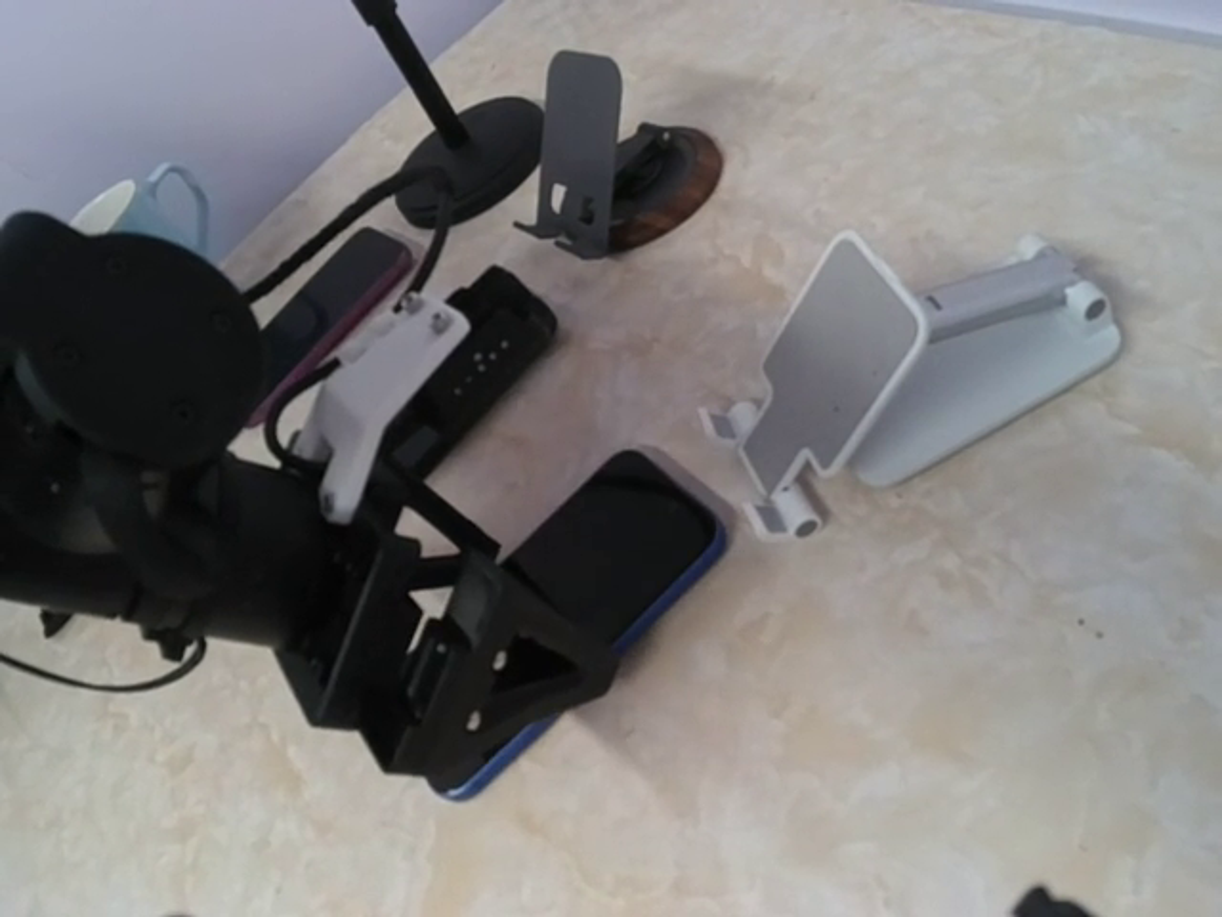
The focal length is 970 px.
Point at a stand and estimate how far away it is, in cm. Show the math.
Location: (1012, 335)
Endpoints: (722, 441), (1061, 253)
Apparent size = √((1061 - 722)² + (441 - 253)²) = 388 px
Physical size ≈ 14.7 cm
Distance from the camera = focal length · physical size / apparent size = 970 · 14.7 / 388 = 36.8 cm
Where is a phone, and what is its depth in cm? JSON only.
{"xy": [371, 262], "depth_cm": 58.7}
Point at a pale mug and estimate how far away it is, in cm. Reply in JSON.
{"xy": [125, 209], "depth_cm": 57.6}
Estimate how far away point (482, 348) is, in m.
0.478
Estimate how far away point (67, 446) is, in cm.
18.8
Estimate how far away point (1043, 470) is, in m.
0.317
